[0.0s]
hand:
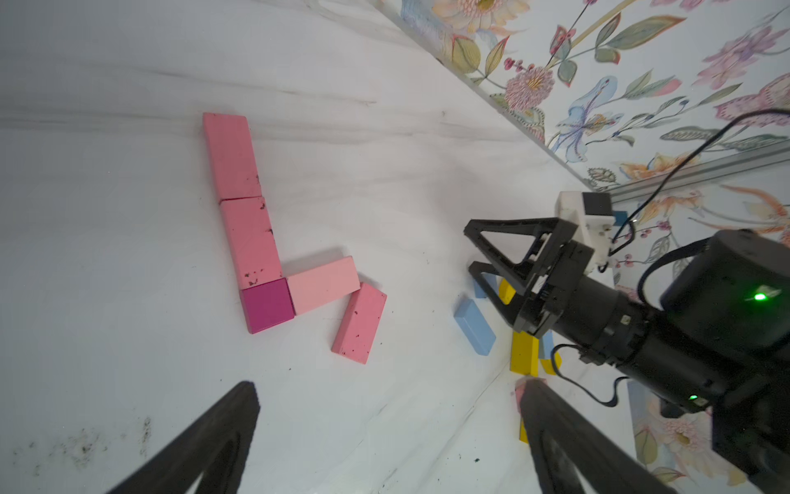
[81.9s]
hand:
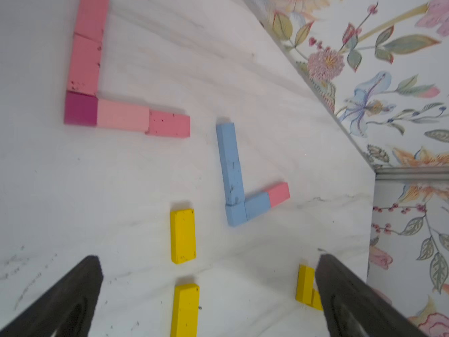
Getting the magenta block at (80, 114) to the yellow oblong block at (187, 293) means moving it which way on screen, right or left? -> Right.
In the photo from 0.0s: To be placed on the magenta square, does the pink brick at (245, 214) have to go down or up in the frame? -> Down.
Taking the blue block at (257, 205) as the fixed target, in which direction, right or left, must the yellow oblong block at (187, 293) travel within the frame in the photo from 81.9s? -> Right.
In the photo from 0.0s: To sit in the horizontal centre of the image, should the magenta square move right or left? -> Right.
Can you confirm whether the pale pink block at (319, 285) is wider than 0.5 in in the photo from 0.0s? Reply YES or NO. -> YES.
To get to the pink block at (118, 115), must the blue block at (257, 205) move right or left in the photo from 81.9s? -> Left.
